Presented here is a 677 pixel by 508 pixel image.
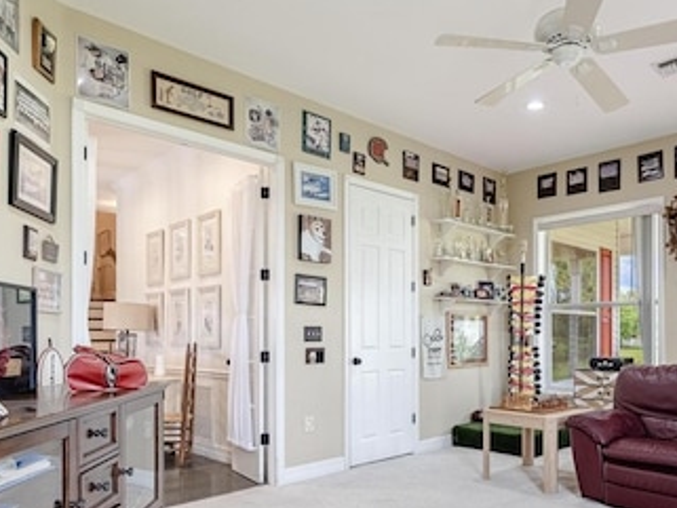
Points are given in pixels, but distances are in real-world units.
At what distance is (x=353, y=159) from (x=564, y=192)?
7.84 feet

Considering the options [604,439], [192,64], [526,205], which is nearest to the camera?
[604,439]

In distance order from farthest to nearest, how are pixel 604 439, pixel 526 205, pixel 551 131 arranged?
pixel 526 205, pixel 551 131, pixel 604 439

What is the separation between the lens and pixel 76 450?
6.62 ft

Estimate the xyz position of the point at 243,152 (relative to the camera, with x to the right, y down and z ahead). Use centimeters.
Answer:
(-63, -70, 439)

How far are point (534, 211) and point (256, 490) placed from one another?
4.07 m

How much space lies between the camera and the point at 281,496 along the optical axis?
12.8ft

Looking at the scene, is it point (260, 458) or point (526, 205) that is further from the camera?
point (526, 205)

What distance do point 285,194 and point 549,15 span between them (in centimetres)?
240

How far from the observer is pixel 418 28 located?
3546 mm

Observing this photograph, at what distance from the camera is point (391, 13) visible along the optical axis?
11.2 feet

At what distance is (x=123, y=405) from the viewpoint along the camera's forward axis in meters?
2.39

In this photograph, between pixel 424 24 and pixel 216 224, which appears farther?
pixel 216 224

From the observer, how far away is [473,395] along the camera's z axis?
5.77 meters

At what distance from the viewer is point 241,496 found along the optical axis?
3.94 m

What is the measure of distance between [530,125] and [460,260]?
1461mm

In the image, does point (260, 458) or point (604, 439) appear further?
point (260, 458)

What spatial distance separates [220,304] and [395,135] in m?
2.21

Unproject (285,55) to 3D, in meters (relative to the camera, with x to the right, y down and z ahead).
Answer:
(-0.30, -1.29, 4.07)

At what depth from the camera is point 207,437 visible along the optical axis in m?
5.35

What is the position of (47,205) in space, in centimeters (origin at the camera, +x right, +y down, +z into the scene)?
(-144, -21, 327)

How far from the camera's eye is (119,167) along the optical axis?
645cm

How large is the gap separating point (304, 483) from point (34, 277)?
230 centimetres
